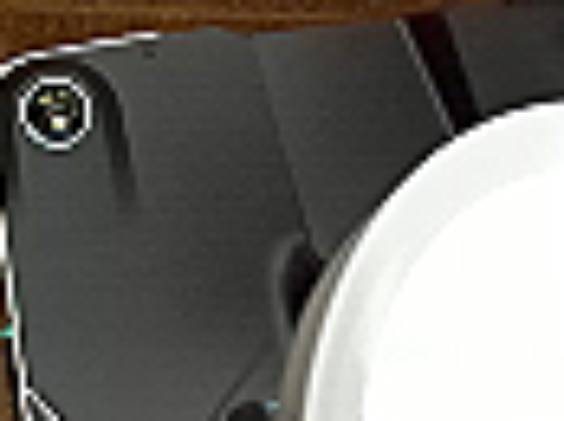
Tell me the distance between point (508,262) and the white bowl at (528,301).

around 1.1 cm

Guess how far the white bowl at (528,301) is from the lens.

around 15.2 cm

How far back from the lens is point (359,184)?

around 52.0 cm

Between point (132,281) and point (508,262), which is nearer the lens?

point (508,262)

Length of the straight line joining point (191,346) and point (132,281)?

around 6.3 cm

